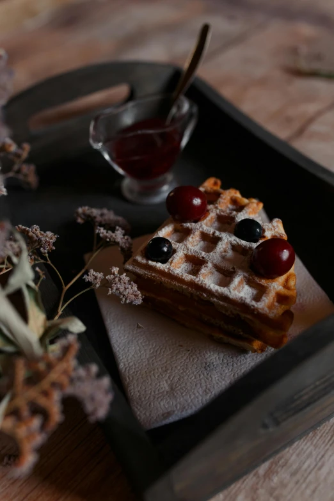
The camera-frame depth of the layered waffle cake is 41.8 centimetres.
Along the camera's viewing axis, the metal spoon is 54.4 centimetres out.
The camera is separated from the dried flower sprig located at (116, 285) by 39.0 centimetres.
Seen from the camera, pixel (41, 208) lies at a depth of 52.0 centimetres.
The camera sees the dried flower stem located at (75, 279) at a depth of 40.2 centimetres.
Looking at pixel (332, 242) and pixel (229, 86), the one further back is pixel (229, 86).
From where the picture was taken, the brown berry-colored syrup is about 50.9 centimetres away.
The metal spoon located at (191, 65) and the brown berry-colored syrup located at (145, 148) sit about 8.3 centimetres from each other.
